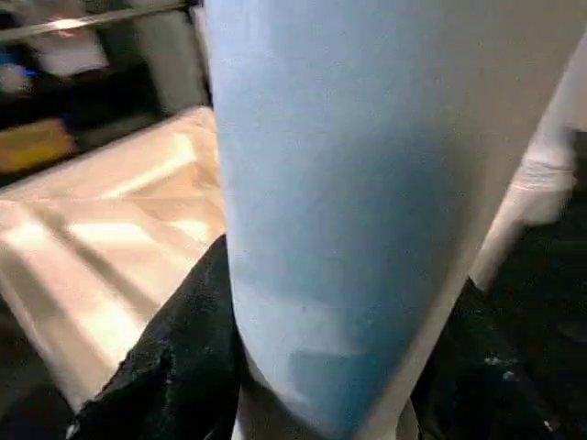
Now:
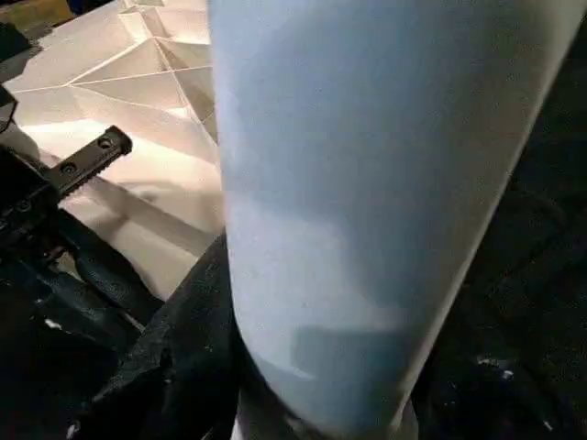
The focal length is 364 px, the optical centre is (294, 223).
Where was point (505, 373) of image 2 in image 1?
on the gripper
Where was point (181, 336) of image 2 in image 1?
on the gripper
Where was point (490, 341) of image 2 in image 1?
on the gripper
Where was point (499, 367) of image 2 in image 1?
on the gripper
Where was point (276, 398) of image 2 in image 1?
on the gripper
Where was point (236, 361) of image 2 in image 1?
on the gripper
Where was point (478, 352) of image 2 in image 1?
on the gripper
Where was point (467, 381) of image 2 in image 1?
on the gripper
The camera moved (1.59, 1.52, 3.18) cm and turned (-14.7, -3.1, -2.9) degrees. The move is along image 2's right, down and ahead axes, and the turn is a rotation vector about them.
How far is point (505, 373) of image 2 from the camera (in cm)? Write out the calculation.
Same point in image 1: it moves with the camera, so can't triangulate
Depth by eye ≈ 6.0 cm
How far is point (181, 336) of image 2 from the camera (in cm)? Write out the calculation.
Same point in image 1: it moves with the camera, so can't triangulate
Depth by eye ≈ 6.5 cm
